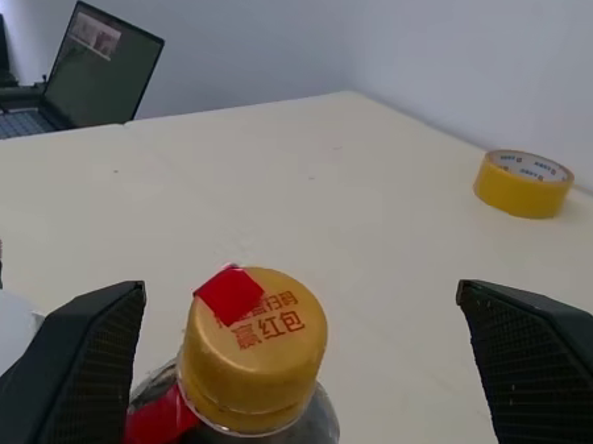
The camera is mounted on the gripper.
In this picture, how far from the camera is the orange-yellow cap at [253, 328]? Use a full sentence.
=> The orange-yellow cap at [253, 328] is at a depth of 4.0 in.
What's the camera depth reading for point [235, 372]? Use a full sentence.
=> Point [235, 372] lies at roughly 3.8 in from the camera.
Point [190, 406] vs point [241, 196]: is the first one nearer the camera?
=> Yep
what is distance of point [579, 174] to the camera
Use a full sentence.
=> Seen from the camera, point [579, 174] lies at a depth of 23.8 in.
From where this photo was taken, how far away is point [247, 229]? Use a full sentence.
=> From the lens, point [247, 229] is about 17.0 in away.
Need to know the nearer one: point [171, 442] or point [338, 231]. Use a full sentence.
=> Weighing point [171, 442] against point [338, 231] for camera distance, the nearer is point [171, 442].
